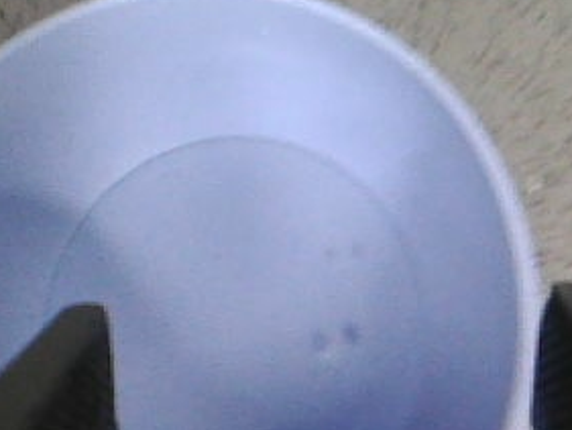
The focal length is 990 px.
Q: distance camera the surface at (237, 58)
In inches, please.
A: 10.2 in.
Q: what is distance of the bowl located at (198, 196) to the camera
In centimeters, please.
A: Somewhere near 28.5 cm.
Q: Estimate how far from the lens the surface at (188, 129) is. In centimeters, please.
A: 28.2 cm from the camera.
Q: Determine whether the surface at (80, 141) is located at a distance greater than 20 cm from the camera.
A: Yep
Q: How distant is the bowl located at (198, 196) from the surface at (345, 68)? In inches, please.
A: Roughly 2.6 in.
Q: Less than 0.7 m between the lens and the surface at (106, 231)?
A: Yep
